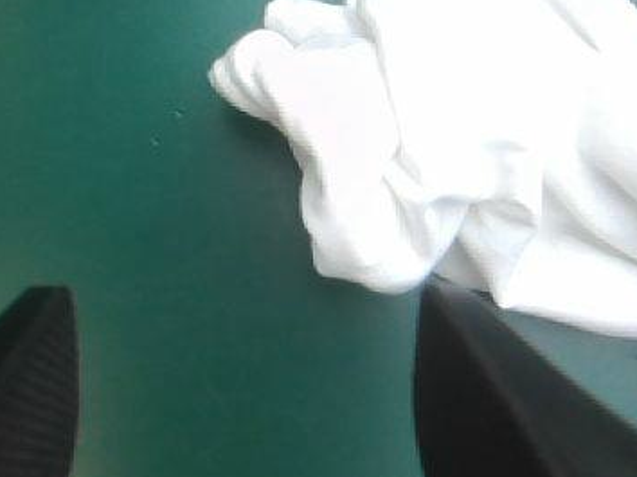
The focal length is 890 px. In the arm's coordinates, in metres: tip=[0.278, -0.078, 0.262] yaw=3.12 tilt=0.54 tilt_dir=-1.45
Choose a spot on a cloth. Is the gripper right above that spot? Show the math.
Cloth: pixel (504, 193)
Where the gripper would land: (301, 300)
Gap right in the picture: about 0.065 m
Gap up in the picture: about 0.031 m
Picture right, in the arm's axes = (cos(yaw), sin(yaw)) = (cos(3.12), sin(3.12)) = (-1.000, 0.022)
Picture up, in the arm's axes = (-sin(yaw), cos(yaw)) = (-0.022, -1.000)
Move = gap right * picture right + gap up * picture up = 0.065 * (-1.000, 0.022) + 0.031 * (-0.022, -1.000) = (-0.066, -0.030) m
Goal = tip + move = (0.278, -0.078) + (-0.066, -0.030) = (0.212, -0.108) m
Distance to move = sqrt((-0.066)^2 + (-0.030)^2) = 0.072 m
Lined up (within 0.02 m)? 0.072 >= 0.02, so no
